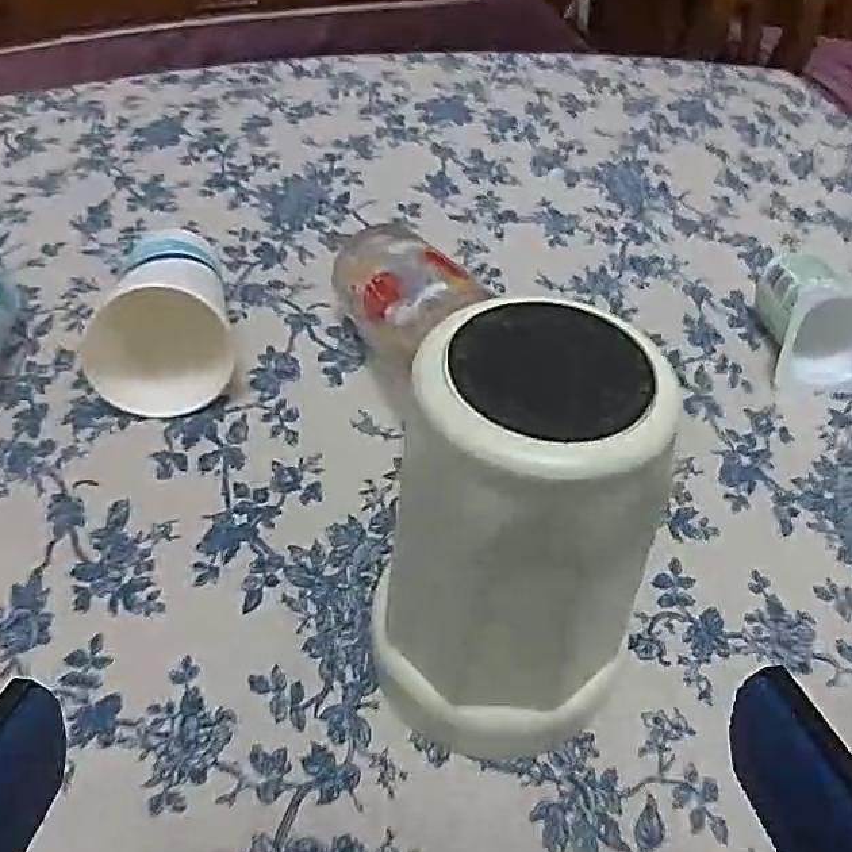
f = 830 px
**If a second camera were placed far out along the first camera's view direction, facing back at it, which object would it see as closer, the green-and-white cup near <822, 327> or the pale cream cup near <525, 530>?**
The green-and-white cup.

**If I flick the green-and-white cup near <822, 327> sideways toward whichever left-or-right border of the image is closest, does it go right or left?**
Right.

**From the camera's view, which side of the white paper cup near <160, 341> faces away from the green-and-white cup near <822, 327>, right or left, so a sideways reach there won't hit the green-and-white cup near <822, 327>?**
Left.

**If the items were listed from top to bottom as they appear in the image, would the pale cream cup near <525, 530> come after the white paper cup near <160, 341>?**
Yes.

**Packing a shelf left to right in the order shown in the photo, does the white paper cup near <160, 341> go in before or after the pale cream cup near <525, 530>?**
Before.

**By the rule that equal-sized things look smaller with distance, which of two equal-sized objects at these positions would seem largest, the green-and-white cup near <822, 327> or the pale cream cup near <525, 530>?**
The pale cream cup.

